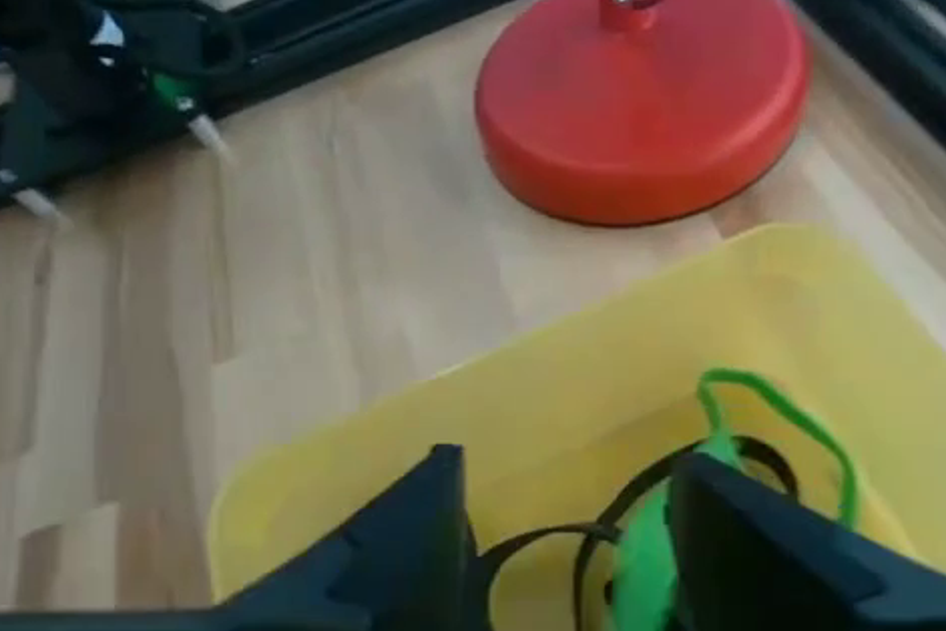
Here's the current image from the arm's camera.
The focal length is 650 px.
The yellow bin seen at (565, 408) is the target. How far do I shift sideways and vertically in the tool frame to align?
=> Right: 0.7 cm and down: 3.6 cm
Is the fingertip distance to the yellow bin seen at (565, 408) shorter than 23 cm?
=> Yes
